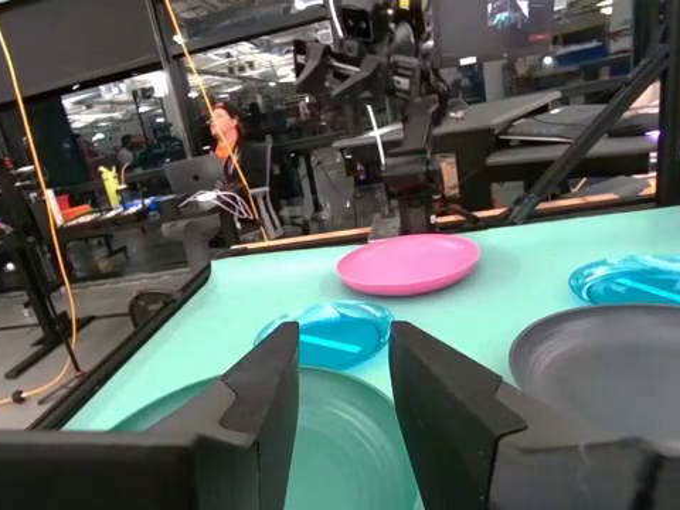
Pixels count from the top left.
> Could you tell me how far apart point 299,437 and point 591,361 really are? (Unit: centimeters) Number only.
24.7
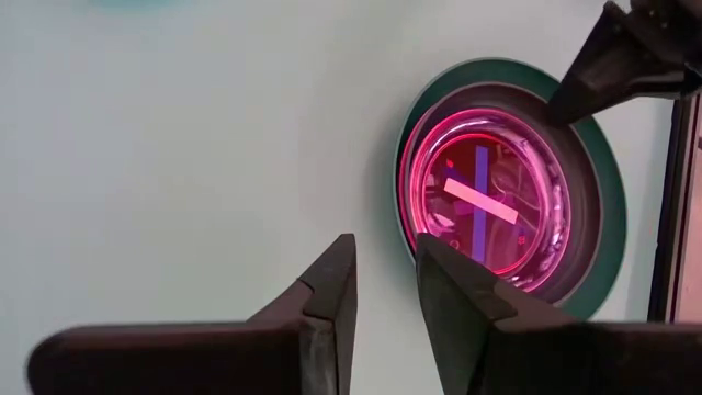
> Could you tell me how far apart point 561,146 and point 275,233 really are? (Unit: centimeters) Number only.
27.3
